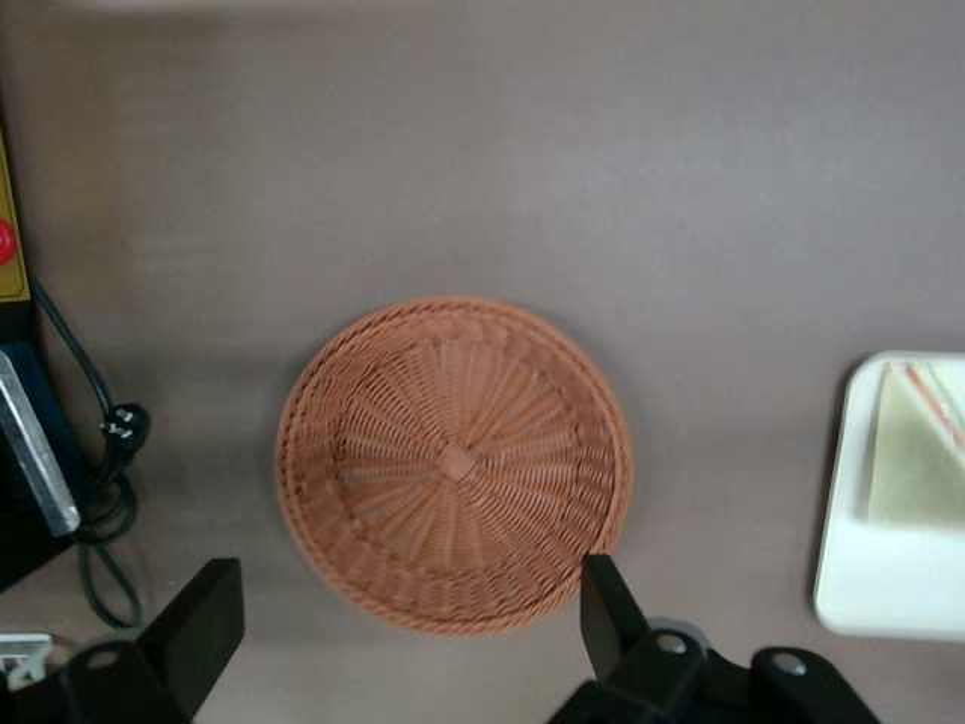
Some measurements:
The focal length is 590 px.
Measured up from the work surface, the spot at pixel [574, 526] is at 3.1 centimeters.
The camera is 51.2 centimeters above the work surface.
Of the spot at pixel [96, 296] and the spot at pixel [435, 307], the spot at pixel [435, 307] is higher.
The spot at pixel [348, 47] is 0.0 centimeters above the work surface.
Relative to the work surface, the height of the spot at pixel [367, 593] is 5.3 centimeters.
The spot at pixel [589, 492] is 3.3 centimeters above the work surface.
